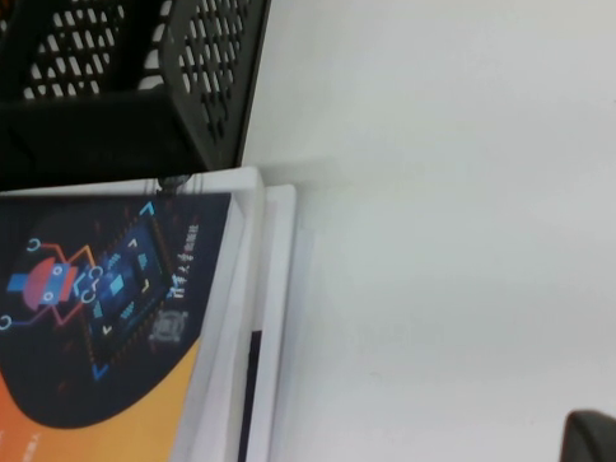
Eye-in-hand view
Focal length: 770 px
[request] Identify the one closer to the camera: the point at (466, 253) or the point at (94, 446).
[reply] point at (94, 446)
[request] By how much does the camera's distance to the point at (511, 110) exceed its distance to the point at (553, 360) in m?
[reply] 0.088
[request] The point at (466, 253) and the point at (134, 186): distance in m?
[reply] 0.164
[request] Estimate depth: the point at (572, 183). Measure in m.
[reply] 0.379
